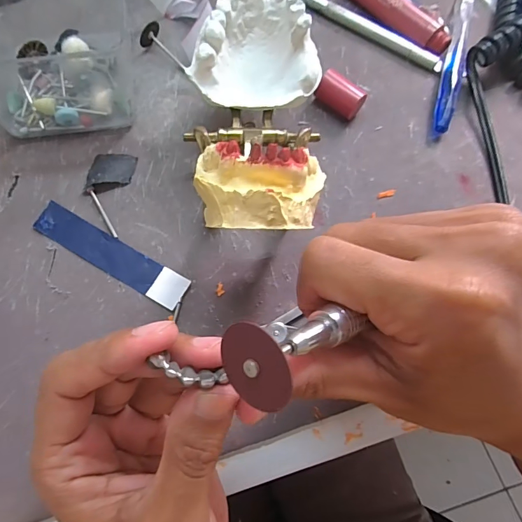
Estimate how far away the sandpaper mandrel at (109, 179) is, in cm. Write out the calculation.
Opposite edges: (132, 155), (112, 236)
True size ≈ 5.2 cm
Apparent size = √((132 - 112)² + (236 - 155)²) = 83 px
Focal length ≈ 380 px
Distance from the camera = focal length · true size / apparent size = 380 · 5.2 / 83 = 23.8 cm
